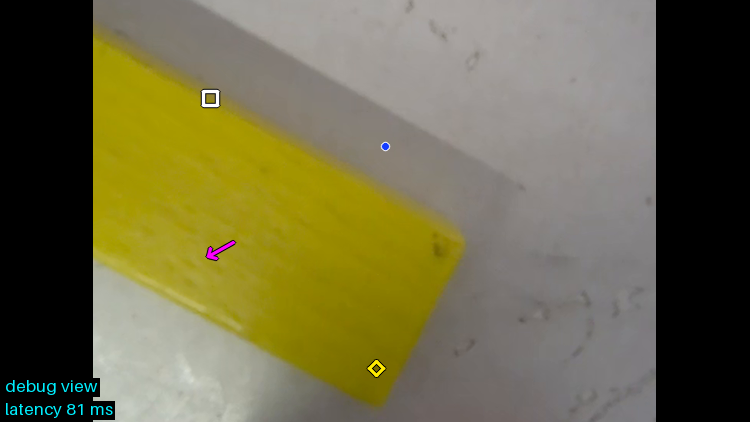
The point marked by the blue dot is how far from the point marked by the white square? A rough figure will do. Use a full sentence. The 3D distance between the point marked by the white square and the point marked by the blue dot comes to 28 mm.
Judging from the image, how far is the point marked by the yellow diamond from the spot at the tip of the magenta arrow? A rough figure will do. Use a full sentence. The direct distance between the point marked by the yellow diamond and the spot at the tip of the magenta arrow works out to 30 mm.
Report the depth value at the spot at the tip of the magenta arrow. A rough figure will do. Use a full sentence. The depth of the spot at the tip of the magenta arrow is 78 mm.
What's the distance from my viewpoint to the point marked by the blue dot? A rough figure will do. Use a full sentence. Relative to the camera, the point marked by the blue dot sits at a depth of 88 mm.
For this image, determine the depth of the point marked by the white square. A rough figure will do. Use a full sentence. The estimated depth of the point marked by the white square from the camera is 77 mm.
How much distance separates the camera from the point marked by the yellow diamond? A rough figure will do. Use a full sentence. The range from the camera to the point marked by the yellow diamond is 78 mm.
